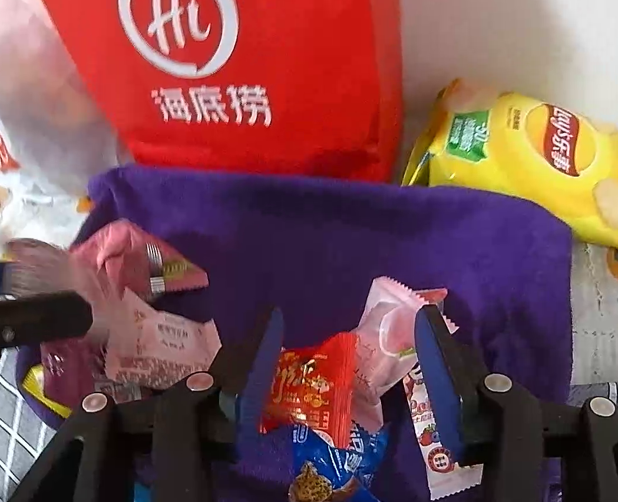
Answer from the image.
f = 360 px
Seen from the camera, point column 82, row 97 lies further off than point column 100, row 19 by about 3.5 in.
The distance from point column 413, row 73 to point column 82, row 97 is 11.5 in.
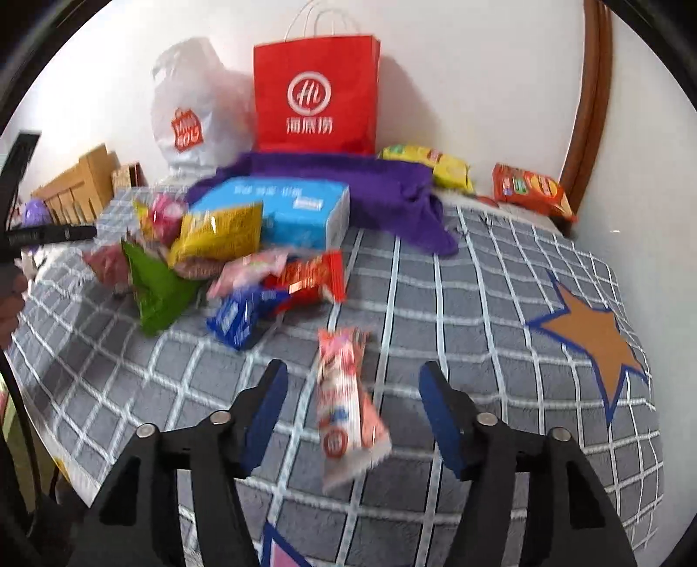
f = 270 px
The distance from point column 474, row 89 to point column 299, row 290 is 21.4 in.
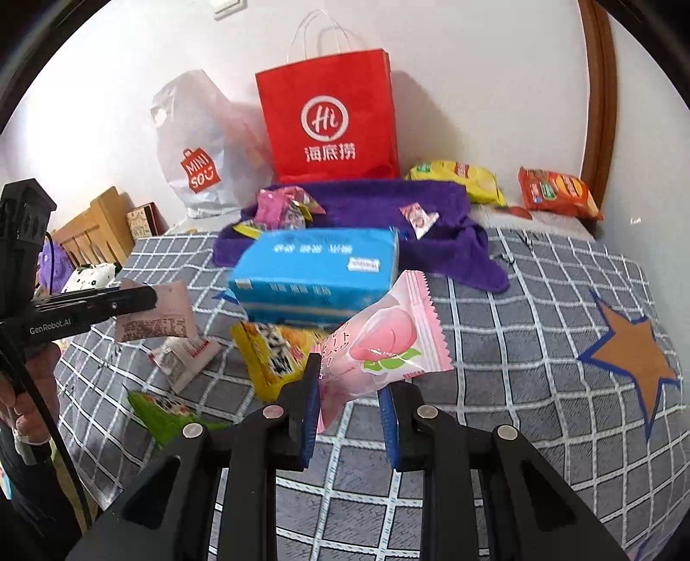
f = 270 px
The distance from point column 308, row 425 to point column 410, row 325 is 1.9 in.
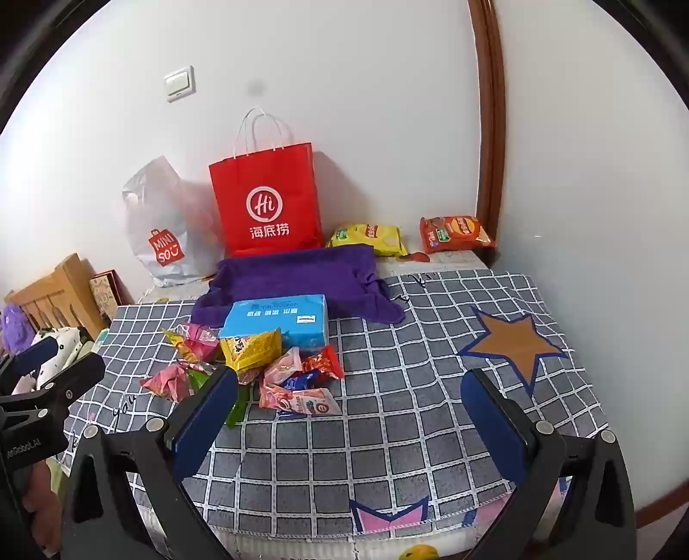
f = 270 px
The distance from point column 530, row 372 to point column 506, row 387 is 2.0 in.
